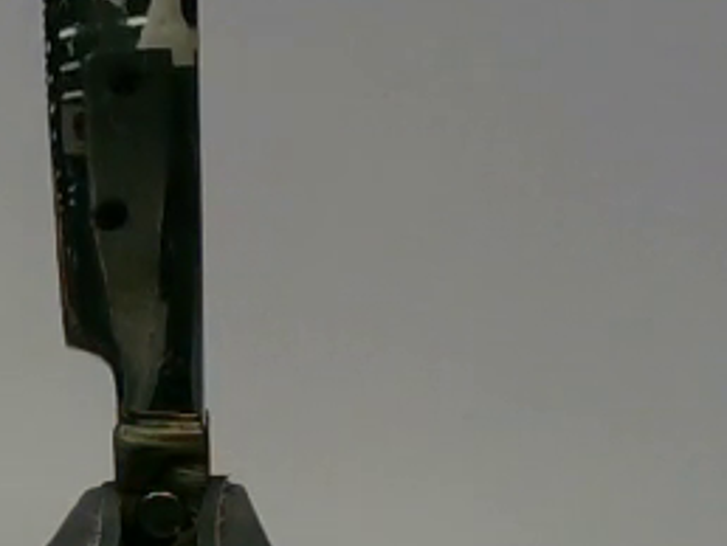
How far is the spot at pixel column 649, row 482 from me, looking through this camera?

Roughly 12.5 in

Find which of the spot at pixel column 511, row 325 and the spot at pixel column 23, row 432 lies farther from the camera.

The spot at pixel column 23, row 432

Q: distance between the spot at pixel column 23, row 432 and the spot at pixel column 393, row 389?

Roughly 5.2 in

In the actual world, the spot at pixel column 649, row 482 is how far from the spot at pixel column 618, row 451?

Roughly 0.6 in

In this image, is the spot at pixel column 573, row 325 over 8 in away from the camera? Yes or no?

Yes

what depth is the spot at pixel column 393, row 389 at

Roughly 12.4 in

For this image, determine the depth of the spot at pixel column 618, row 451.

Roughly 12.3 in

